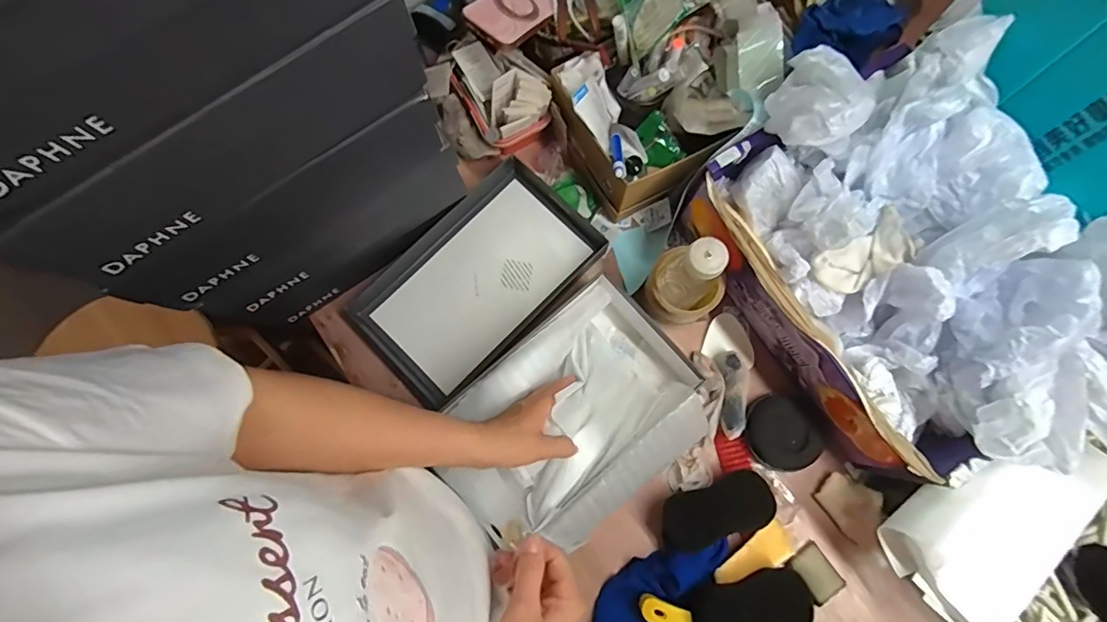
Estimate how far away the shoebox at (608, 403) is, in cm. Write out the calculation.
Edge pixels: (474, 515), (670, 343)
True size ≈ 30.9 cm
Size in the image = sqrt((670 - 474)^2 + (515 - 343)^2) = 261 px
Focal length ≈ 490 px
Distance from the camera = focal length * true size / size in the image = 490 * 30.9 / 261 = 58.0 cm
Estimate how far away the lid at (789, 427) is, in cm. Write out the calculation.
Edge pixels: (744, 435), (821, 435)
True size ≈ 9.5 cm
Size in the image = 821 - 744 = 77 px
Distance from the camera = focal length * true size / size in the image = 490 * 9.5 / 77 = 60.5 cm
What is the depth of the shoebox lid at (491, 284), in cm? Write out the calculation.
Edge pixels: (386, 364), (565, 203)
True size ≈ 32.3 cm
Size in the image = sqrt((565 - 386)^2 + (364 - 203)^2) = 241 px
Distance from the camera = focal length * true size / size in the image = 490 * 32.3 / 241 = 65.7 cm
